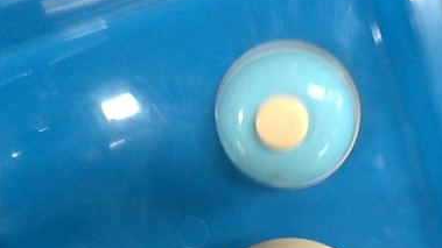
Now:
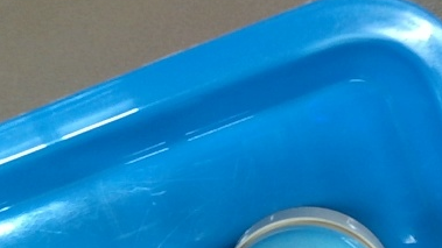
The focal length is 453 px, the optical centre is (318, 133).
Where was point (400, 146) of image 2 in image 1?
[364, 2]
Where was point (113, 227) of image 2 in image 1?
[137, 59]
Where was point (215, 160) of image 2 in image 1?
[221, 7]
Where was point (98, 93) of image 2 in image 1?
out of view
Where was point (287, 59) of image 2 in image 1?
out of view
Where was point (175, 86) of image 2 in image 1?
out of view
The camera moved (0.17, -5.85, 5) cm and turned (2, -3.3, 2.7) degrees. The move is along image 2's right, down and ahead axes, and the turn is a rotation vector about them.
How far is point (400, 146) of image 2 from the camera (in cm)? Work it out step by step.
Same point in image 1: (364, 2)
Lens distortion: small
Without the rotation = (364, 2) rotated by (-2, 3.3, -2.7) degrees = (384, 15)
Parallax in y = 15 − 146 = -131 px
Pixels from centre = 15 − 133 = -118 px
Depth = (focal length × move down − pixels from centre × move ahead) ÷ parallax = (453 × (-5.85) − (-118) × 5) ÷ (-131) = (-2650.05 − (-590)) ÷ (-131) = -2060.05 ÷ (-131) = 15.7 cm
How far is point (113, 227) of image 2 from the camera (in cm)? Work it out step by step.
Same point in image 1: (137, 59)
Lens distortion: small
Without the rotation = (137, 59) rotated by (-2, 3.3, -2.7) degrees = (165, 84)
Parallax in y = 84 − 227 = -143 px
Pixels from centre = 84 − 133 = -49 px
Depth = (focal length × move down − pixels from centre × move ahead) ÷ parallax = (453 × (-5.85) − (-49) × 5) ÷ (-143) = (-2650.05 − (-245)) ÷ (-143) = -2405.05 ÷ (-143) = 16.8 cm
